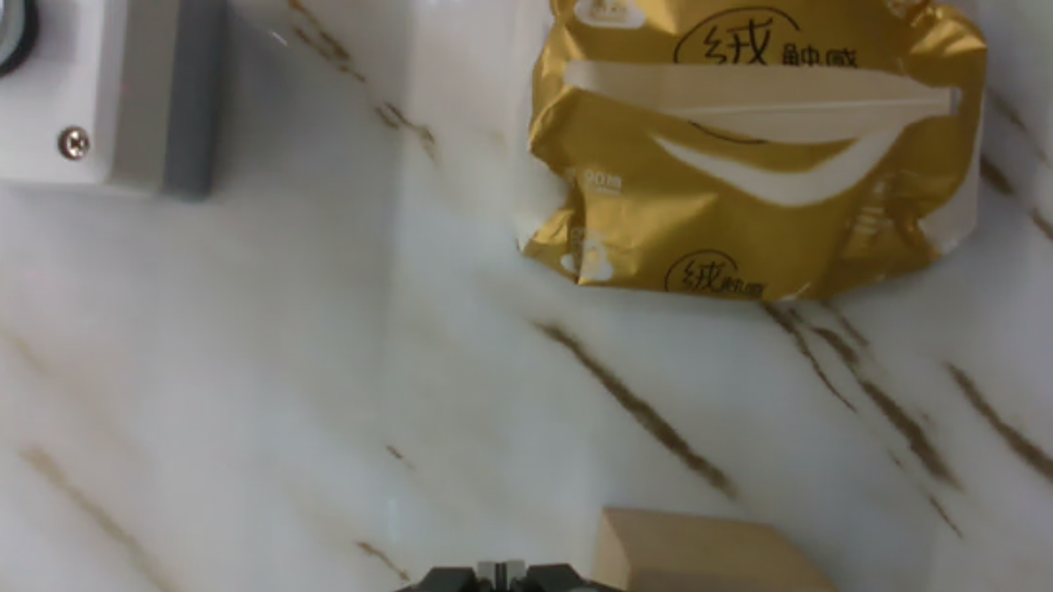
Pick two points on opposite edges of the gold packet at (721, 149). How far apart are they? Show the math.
Physical size ≈ 12.6 cm
Endpoints: (531, 149), (977, 149)
Apparent size = 977 - 531 = 446 px
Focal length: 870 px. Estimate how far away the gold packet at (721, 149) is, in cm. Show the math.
Depth = focal length × physical size / apparent size = 870 × 12.6 / 446 = 24.6 cm
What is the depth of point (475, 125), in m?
0.286
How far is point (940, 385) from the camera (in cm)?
29.8
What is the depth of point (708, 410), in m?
0.295
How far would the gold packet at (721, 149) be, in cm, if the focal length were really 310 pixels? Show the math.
Depth = focal length × physical size / apparent size = 310 × 12.6 / 446 = 8.8 cm
